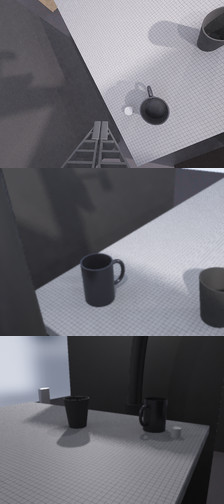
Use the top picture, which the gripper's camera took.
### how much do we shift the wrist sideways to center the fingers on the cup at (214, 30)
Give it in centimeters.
31.1 cm to the right.

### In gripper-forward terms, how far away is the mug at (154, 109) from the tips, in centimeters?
23.1 cm.

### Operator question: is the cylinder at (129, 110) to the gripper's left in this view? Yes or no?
No.

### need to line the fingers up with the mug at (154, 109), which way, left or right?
Right.

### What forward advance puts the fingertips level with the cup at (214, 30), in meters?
0.295 m.

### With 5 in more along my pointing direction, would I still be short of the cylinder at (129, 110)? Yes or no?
Yes.

